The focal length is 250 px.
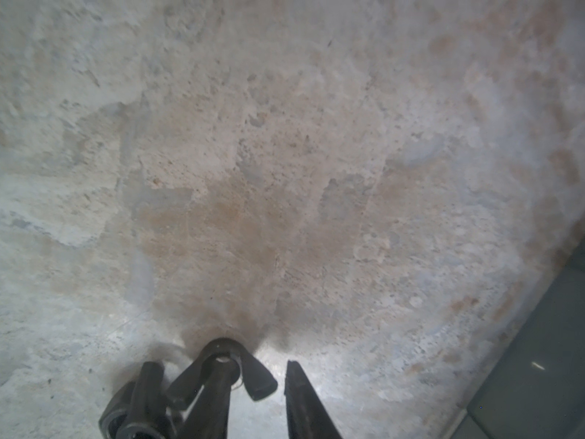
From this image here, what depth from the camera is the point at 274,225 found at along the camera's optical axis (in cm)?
9.1

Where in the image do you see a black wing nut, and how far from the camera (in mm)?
[222,351], 91 mm

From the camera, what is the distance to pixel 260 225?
0.090 metres

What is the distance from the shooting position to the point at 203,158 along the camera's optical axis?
0.082 metres

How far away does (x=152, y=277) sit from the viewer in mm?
85

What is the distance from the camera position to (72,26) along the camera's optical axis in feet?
0.224

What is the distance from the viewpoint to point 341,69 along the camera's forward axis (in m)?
0.087

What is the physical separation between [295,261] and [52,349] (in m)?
0.100

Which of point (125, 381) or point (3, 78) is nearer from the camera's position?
point (3, 78)

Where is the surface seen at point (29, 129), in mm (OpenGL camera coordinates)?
(-84, 27, -69)

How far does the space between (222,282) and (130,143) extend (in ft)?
0.182

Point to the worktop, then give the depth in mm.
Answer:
(261,171), 87 mm

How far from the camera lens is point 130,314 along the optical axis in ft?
0.280

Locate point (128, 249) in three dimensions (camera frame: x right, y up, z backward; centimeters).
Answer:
(-6.0, -1.0, -8.1)

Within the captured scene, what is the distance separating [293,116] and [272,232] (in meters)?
0.039

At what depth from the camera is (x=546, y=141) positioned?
10.8 centimetres

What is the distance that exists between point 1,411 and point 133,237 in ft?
0.301
